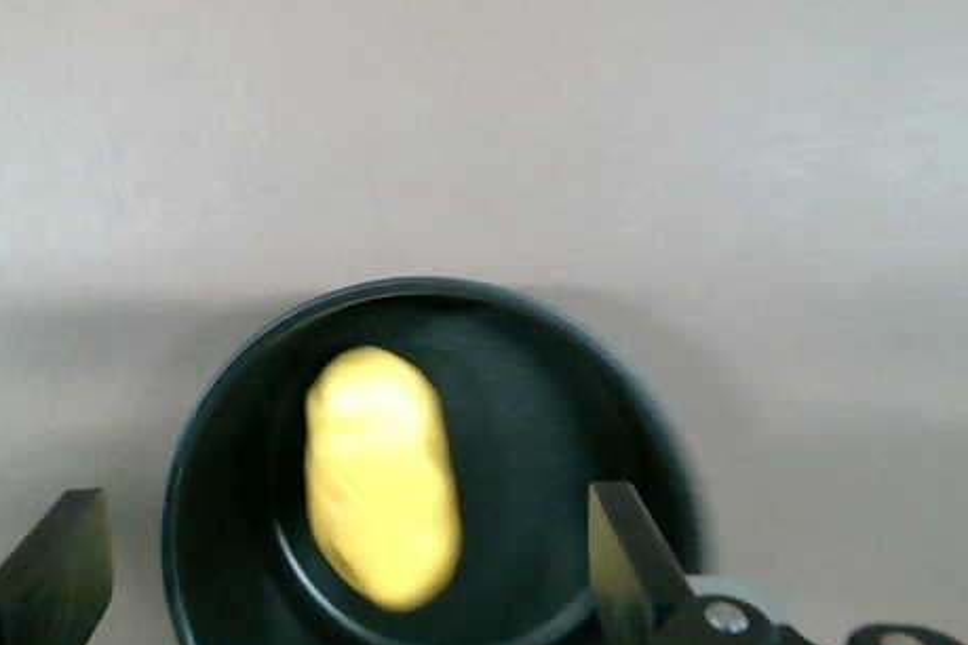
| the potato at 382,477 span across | 2.1 inches |
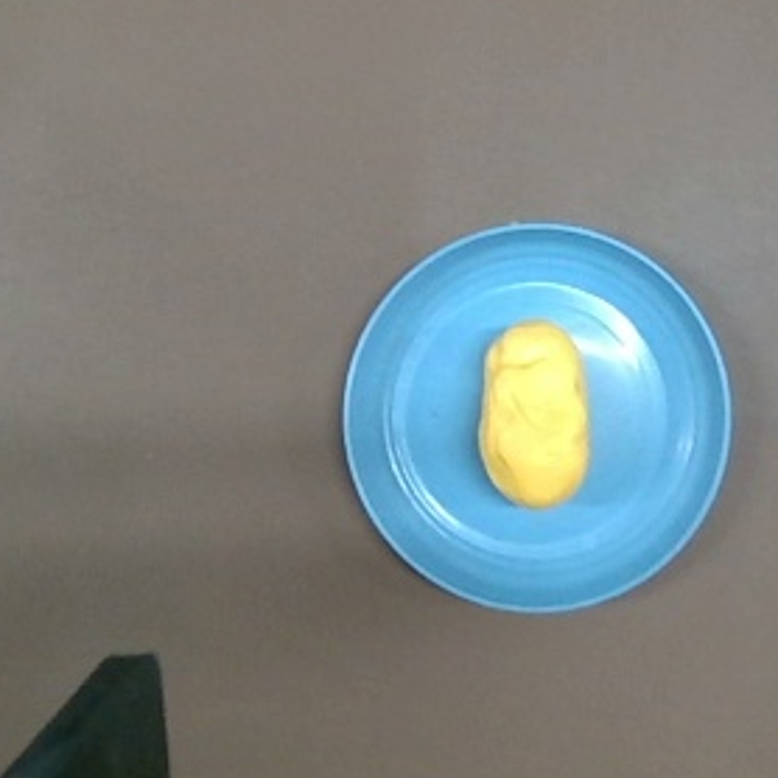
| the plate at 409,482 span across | 7.8 inches |
